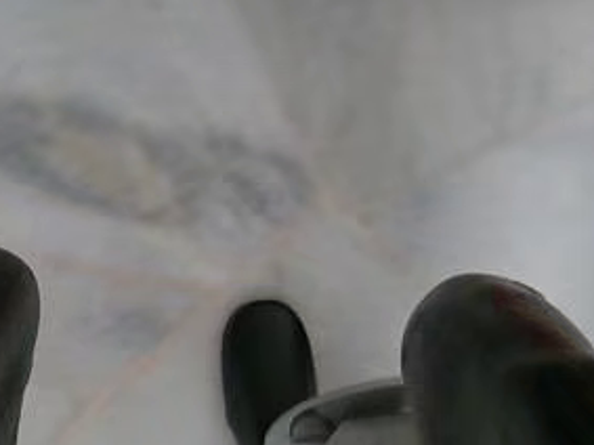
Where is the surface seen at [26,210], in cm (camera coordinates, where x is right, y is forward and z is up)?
(-20.9, 63.8, 0.9)

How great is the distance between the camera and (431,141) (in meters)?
0.71

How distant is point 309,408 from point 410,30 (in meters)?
0.42

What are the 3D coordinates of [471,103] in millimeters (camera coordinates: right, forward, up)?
(134, 714, 93)

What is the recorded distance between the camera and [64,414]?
2.084 feet

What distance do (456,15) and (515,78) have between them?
69mm

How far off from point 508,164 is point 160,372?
323mm

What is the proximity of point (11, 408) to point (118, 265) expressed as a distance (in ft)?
1.87

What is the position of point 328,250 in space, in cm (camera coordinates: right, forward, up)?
(2.2, 68.4, -2.3)

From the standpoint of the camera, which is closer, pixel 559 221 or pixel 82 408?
pixel 82 408

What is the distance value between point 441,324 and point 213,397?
0.58m

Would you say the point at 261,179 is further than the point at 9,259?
Yes

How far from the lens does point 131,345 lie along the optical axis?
0.65 metres

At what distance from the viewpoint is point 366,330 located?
0.69 m

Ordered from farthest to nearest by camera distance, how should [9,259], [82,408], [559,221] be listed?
1. [559,221]
2. [82,408]
3. [9,259]

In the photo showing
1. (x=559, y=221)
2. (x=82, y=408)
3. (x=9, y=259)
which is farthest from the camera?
(x=559, y=221)

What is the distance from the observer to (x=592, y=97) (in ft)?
2.42

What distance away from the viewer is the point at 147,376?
65.0 centimetres

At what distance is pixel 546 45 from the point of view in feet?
2.39

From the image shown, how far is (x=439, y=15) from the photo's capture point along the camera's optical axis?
2.331 feet

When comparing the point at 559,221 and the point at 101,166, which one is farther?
the point at 559,221

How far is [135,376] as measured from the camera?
0.65 m
